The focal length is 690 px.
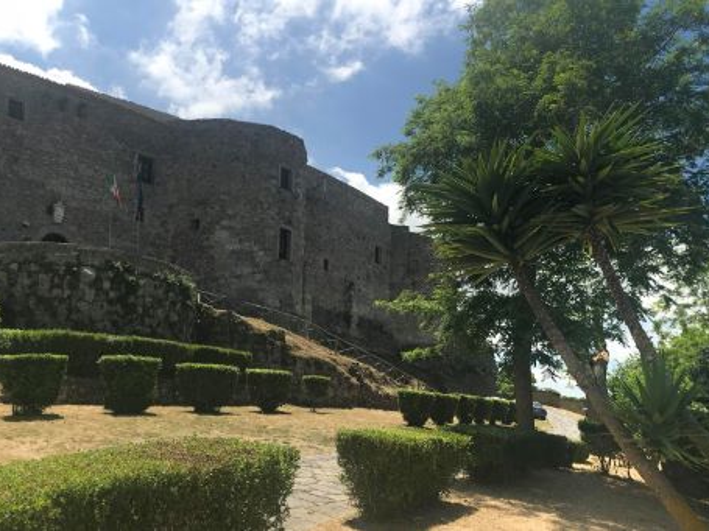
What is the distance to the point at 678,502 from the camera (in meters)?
7.34

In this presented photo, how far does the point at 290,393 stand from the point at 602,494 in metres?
10.2

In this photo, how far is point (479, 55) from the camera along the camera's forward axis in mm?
16279

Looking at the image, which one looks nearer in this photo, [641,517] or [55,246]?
[641,517]

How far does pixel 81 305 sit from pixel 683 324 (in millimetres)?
18937

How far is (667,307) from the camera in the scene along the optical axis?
15150 millimetres

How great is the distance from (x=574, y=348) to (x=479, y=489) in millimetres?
3776

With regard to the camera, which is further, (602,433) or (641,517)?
(602,433)

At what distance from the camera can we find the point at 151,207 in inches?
1323

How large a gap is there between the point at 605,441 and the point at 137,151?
2492 cm

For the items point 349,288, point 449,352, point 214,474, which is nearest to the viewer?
point 214,474

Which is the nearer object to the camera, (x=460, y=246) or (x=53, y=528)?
(x=53, y=528)

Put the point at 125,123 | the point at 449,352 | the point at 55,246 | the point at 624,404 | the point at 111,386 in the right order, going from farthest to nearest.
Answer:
the point at 125,123 > the point at 55,246 > the point at 449,352 > the point at 111,386 > the point at 624,404

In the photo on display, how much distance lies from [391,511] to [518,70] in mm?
9429

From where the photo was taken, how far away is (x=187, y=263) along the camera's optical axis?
33055 millimetres

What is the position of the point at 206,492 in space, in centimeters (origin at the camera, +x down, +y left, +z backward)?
(197, 128, -581)

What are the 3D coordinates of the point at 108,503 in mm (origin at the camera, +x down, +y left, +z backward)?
(1714, 1751, -4672)

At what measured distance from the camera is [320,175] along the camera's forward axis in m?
41.6

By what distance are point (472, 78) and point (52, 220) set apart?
20.7 metres

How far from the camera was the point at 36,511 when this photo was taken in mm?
3886

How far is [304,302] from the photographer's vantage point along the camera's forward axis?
3675cm

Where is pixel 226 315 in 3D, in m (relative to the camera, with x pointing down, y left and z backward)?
(1.82, 4.68, -24.70)

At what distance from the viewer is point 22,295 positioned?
1926cm
